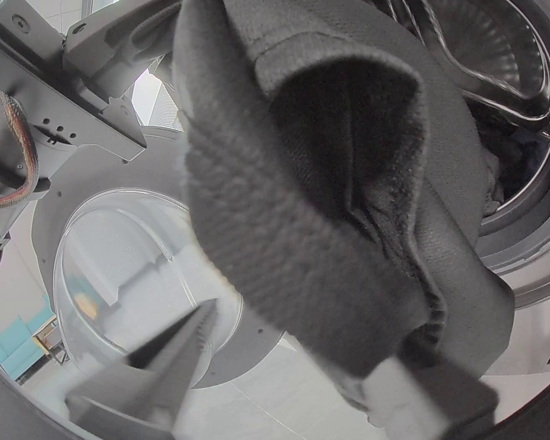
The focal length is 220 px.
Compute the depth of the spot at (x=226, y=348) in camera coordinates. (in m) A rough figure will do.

0.33 meters.

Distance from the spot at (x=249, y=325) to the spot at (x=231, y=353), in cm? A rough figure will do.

7 centimeters.

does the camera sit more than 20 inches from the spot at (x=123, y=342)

No.

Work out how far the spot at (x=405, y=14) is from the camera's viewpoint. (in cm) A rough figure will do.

24 centimeters.

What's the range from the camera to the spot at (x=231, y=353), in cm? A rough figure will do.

33 centimeters.

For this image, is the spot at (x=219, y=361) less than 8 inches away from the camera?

No.

